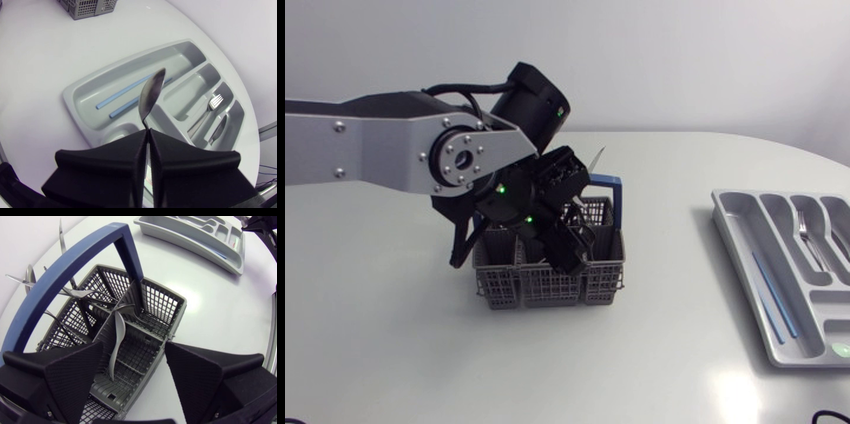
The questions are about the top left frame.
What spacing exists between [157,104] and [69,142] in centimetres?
15.2

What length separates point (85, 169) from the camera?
0.132 ft

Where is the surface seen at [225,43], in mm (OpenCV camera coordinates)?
(463, -323, 537)

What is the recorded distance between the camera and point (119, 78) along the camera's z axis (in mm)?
247

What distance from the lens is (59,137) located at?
0.570 feet

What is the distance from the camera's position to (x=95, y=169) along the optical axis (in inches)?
1.57

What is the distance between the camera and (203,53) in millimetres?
318

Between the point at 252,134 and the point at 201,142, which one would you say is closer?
the point at 201,142

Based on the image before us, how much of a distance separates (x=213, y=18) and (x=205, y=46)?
0.723 feet

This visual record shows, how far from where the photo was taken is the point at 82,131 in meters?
0.16

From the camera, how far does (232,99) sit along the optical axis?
11.34 inches

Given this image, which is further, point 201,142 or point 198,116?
point 198,116

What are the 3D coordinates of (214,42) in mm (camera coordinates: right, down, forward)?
(416, -340, 581)

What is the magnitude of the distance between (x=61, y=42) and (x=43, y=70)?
8.3 cm

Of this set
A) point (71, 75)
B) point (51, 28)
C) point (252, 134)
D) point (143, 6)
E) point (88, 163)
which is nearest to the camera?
point (88, 163)

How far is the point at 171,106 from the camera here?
0.891 ft

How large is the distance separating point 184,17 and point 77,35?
22.95 inches

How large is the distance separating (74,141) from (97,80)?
0.10m

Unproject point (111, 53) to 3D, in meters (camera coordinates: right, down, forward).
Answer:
(-0.063, -0.111, 0.275)

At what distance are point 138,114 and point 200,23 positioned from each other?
69.5 centimetres

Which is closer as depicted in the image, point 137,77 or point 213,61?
point 137,77

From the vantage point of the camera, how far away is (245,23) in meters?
0.39

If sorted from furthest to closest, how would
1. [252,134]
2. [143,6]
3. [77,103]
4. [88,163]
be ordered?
[143,6]
[252,134]
[77,103]
[88,163]
